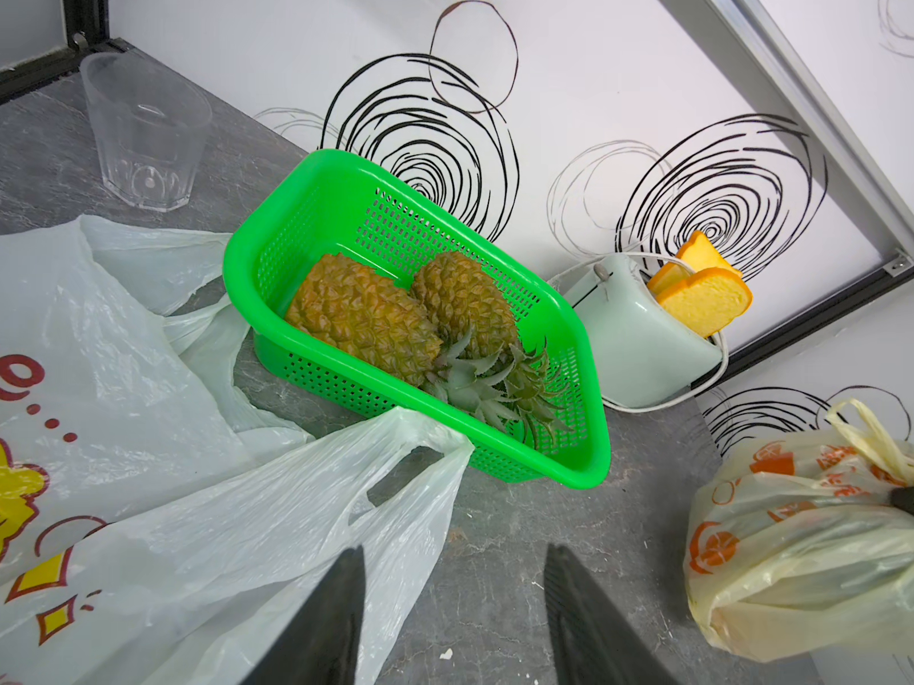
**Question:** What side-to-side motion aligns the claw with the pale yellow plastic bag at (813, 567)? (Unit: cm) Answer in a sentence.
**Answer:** Laterally, the pale yellow plastic bag lies away from the gripper tips by 32.5 centimetres right.

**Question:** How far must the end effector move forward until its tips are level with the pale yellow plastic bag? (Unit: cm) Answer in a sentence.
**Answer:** In the pointing direction, the distance still to close between the jaws and the pale yellow plastic bag is 16.0 centimetres.

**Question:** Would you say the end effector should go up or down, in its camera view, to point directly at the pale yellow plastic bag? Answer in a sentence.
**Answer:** For the jaws to point directly at the pale yellow plastic bag, the camera frame direction is down.

